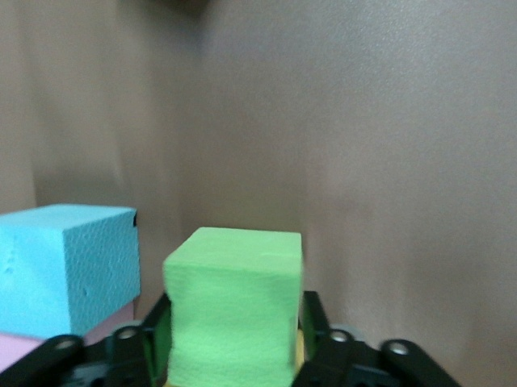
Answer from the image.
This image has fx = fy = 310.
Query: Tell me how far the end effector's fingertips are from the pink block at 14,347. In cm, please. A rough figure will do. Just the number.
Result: 12
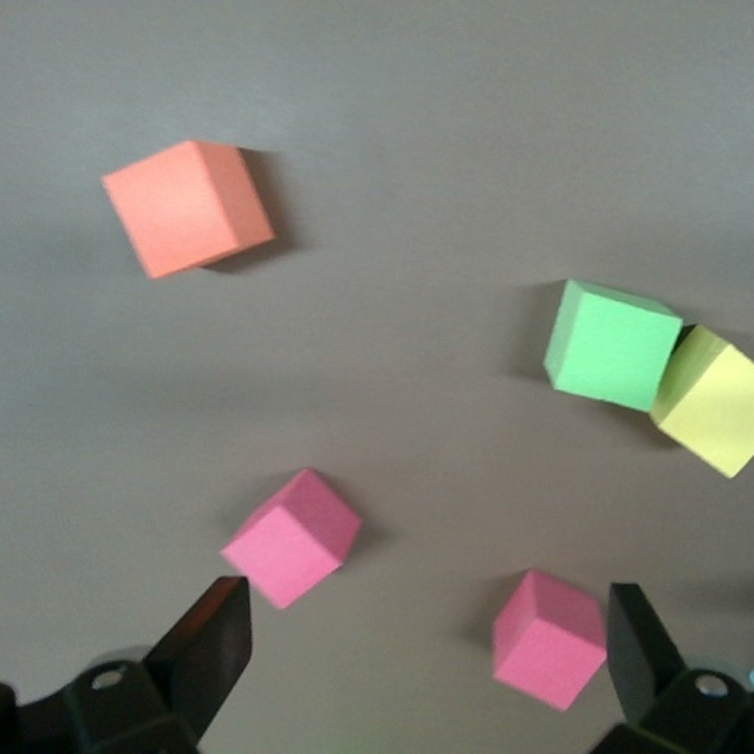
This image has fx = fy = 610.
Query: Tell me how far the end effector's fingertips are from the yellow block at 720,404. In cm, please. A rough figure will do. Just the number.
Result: 26
